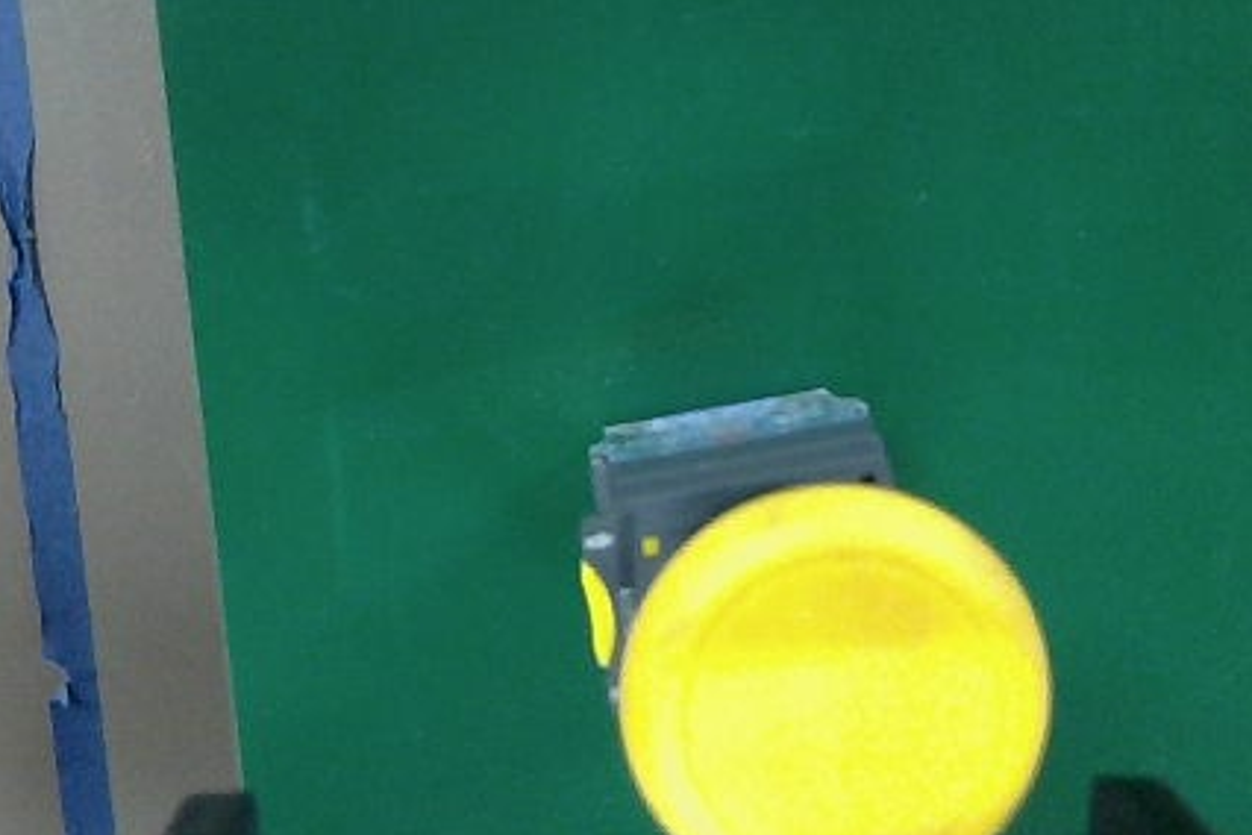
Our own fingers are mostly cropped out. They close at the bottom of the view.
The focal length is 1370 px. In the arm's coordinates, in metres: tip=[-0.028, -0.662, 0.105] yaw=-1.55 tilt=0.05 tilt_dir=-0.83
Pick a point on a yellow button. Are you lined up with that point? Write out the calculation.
Yellow button: at (836, 660)
Going straight down, the gripper lands at: (637, 706)
Offset right in the image ≈ 0.015 m
Offset up in the image ≈ 0.026 m
Image right, in the arm's axes = (cos(yaw), sin(yaw)) = (cos(-1.55), sin(-1.55)) = (0.021, -1.000)
Image up, in the arm's axes = (-sin(yaw), cos(yaw)) = (1.000, 0.021)
Move = offset right × image right + offset up × image up = 0.015 × (0.021, -1.000) + 0.026 × (1.000, 0.021) = (0.026, -0.014) m
New position = tip + move = (-0.028, -0.662) + (0.026, -0.014) = (-0.002, -0.676) m
Distance to move = √(0.026² + (-0.014)²) = 0.030 m
Lined up (within 0.02 m)? 0.030 ≥ 0.02, so no
